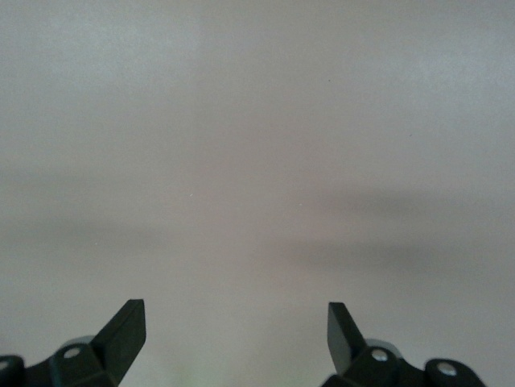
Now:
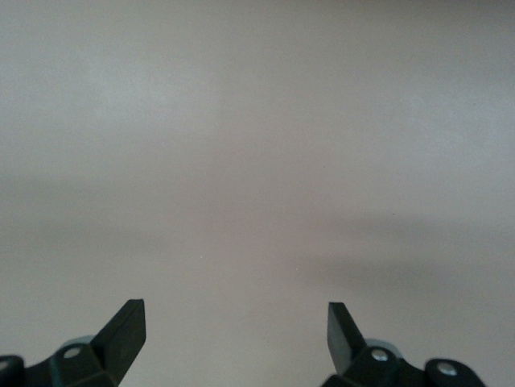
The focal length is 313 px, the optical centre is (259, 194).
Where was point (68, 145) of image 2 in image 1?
[22, 67]
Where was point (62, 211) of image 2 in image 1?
[25, 149]
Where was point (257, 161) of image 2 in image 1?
[249, 76]
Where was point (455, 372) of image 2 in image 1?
on the gripper
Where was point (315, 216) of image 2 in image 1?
[319, 140]
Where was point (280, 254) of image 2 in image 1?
[280, 187]
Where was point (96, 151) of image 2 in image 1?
[56, 74]
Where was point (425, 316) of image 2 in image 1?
[444, 251]
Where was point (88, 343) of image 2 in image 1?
on the gripper
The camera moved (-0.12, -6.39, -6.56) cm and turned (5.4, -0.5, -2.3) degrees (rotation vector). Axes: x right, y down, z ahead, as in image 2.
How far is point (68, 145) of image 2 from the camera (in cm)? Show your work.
Match in image 1: (22, 67)
Lens distortion: small
With the camera's turn undone = (22, 67) rotated by (-5.4, 0.5, 2.3) degrees = (39, 92)
Parallax in y = 92 - 145 = -53 px
Pixels from centre = 92 - 194 = -102 px
Depth = (focal length * move down - pixels from centre * move ahead) / parallax = (313 * (-6.39) - (-102) * (-6.56)) / (-53) = (-2000.07 - 669.12) / (-53) = -2669.19 / (-53) = 50.4 cm
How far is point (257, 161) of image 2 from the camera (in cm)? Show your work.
Match in image 1: (249, 76)
Lens distortion: small
With the camera's turn undone = (249, 76) rotated by (-5.4, 0.5, 2.3) degrees = (256, 108)
Parallax in y = 108 - 161 = -53 px
Pixels from centre = 108 - 194 = -86 px
Depth = (focal length * move down - pixels from centre * move ahead) / parallax = (313 * (-6.39) - (-86) * (-6.56)) / (-53) = (-2000.07 - 564.16) / (-53) = -2564.23 / (-53) = 48.4 cm
